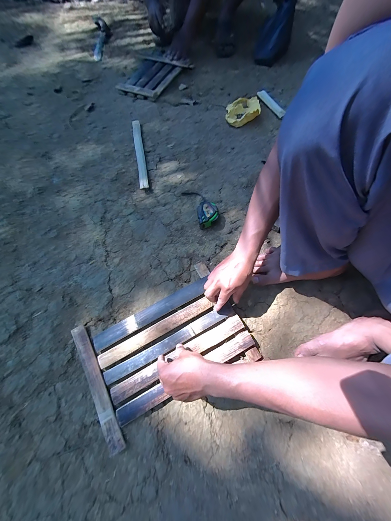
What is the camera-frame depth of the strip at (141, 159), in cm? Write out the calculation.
Opposite edges: (135, 120), (145, 189)
True span across the view ≈ 25.7 cm
Apparent span = √((145 − 135)² + (189 − 120)²) = 70 px
Focal length ≈ 190 px
Distance = focal length × true span / apparent span = 190 × 25.7 / 70 = 69.8 cm
